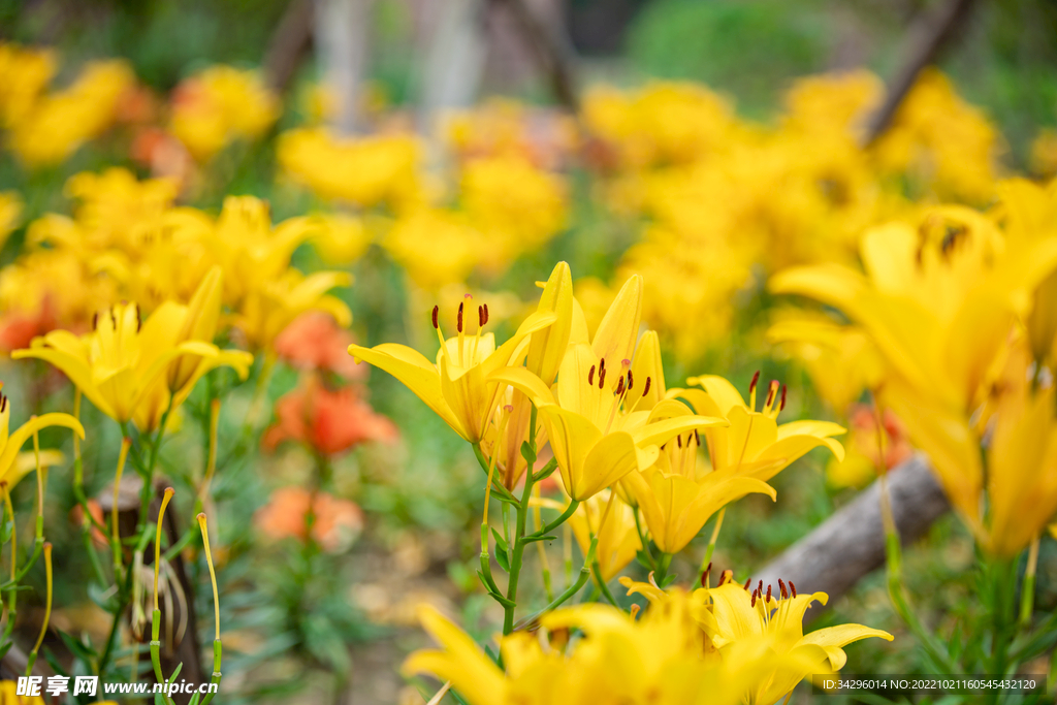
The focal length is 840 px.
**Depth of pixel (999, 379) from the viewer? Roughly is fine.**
67 cm.

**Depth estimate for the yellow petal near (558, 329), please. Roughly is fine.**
61 cm.

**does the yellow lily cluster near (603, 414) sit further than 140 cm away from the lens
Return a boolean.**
False

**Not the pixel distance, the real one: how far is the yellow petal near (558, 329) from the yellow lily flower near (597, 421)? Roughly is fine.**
8 cm.

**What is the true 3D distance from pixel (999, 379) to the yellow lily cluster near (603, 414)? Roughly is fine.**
33 cm.

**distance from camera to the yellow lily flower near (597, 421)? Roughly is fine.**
63 cm.

